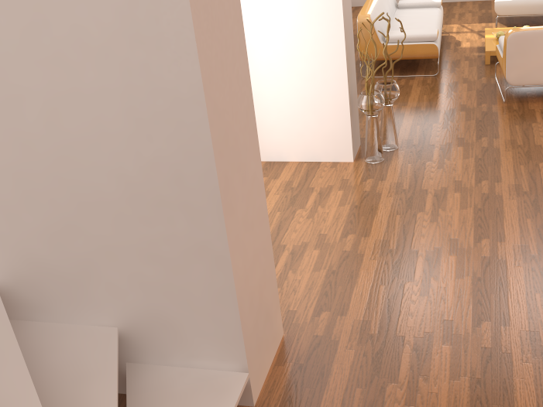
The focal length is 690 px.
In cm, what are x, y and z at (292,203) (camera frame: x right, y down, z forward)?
(14, 0, 472)

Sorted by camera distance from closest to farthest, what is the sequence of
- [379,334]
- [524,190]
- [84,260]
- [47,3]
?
[47,3], [84,260], [379,334], [524,190]

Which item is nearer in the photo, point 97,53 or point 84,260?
point 97,53

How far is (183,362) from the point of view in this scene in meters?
3.02

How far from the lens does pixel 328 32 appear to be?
15.8ft

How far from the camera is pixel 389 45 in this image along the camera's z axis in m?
6.90

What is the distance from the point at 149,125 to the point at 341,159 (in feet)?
9.52

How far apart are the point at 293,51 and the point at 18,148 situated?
2654mm

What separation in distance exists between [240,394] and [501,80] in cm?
484

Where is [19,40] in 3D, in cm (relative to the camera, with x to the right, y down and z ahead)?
(-90, -59, 250)

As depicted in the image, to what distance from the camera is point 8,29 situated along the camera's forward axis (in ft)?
8.16

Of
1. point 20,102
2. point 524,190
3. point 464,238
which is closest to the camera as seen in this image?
point 20,102

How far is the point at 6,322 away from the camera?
281 cm

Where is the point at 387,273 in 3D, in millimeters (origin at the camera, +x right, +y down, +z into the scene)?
(647, 390, 3817)

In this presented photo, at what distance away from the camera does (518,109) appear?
19.1 ft

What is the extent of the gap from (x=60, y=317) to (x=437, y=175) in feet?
9.30

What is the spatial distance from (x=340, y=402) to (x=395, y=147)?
2.77 m

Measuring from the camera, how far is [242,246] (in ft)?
9.28

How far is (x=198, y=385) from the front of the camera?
2916 millimetres

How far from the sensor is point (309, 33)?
4.85 m

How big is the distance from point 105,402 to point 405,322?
1.51 meters

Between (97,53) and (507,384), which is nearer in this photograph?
(97,53)

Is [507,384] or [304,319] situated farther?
[304,319]
